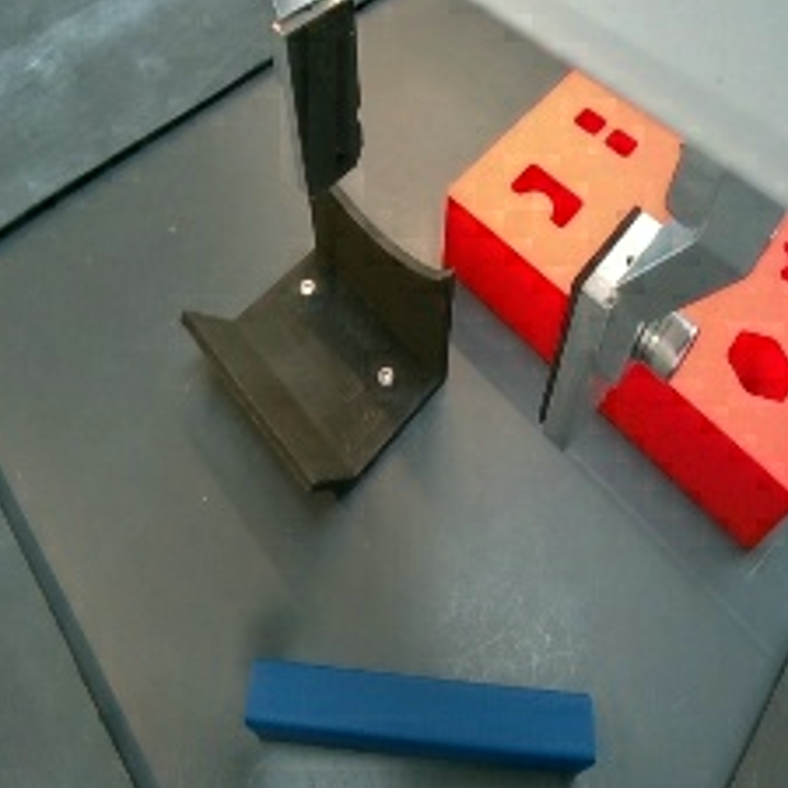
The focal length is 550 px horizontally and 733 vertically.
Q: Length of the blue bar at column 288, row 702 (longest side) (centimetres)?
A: ~14.6 centimetres
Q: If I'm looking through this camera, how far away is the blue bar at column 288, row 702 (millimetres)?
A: ~234 millimetres
